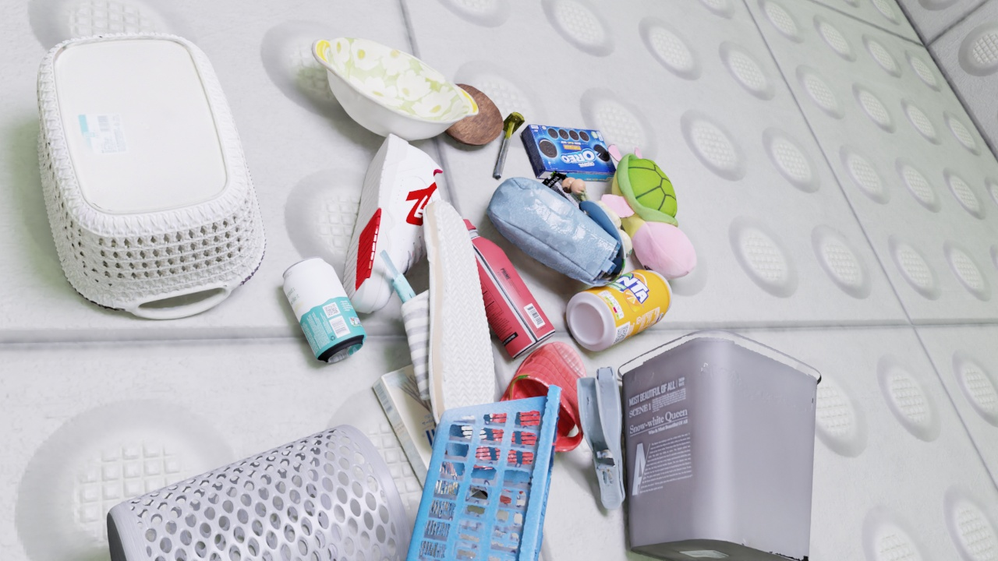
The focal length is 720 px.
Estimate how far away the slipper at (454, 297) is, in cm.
76.0
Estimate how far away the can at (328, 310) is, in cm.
73.0
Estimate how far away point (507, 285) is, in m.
0.829
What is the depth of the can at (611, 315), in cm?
94.1
